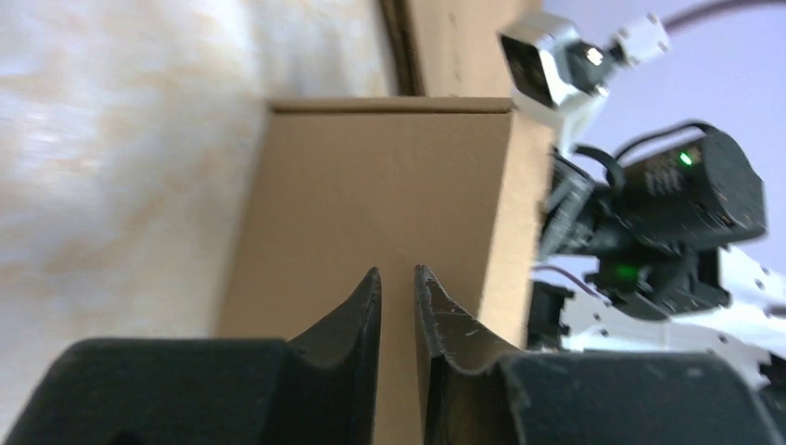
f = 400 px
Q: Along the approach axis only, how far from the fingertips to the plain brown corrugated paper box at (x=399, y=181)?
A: 0.043 m
